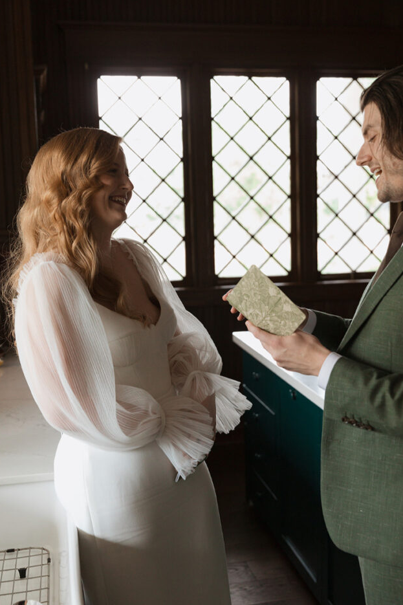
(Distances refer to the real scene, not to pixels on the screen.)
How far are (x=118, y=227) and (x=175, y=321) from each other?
0.32 metres

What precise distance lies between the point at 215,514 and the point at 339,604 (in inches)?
35.4

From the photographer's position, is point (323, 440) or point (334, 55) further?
point (334, 55)

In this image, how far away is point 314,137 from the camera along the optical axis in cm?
413

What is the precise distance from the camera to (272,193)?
421 centimetres

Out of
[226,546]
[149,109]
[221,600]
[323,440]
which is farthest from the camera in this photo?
[149,109]

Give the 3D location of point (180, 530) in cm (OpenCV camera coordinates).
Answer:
(-6, 59, 151)

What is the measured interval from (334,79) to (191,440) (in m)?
3.41

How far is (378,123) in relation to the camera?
1.30 meters

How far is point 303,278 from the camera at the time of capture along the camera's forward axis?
424 centimetres

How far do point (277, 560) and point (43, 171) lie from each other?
2.16 metres

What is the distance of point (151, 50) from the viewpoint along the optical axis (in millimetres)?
3828

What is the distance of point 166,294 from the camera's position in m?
1.84

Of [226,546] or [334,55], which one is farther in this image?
[334,55]

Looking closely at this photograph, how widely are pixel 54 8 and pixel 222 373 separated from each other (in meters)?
2.63

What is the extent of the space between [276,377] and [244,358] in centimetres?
60

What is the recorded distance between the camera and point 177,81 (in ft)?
13.0

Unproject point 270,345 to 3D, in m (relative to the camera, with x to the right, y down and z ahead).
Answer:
(0.16, 0.10, 1.34)

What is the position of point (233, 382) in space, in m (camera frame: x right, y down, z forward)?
(0.10, 0.26, 1.87)

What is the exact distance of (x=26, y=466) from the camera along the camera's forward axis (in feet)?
5.32

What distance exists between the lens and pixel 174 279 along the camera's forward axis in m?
4.14

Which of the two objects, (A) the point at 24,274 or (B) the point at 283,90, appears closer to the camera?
(A) the point at 24,274

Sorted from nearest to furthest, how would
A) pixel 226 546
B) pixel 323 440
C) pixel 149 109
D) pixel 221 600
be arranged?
pixel 323 440, pixel 221 600, pixel 226 546, pixel 149 109
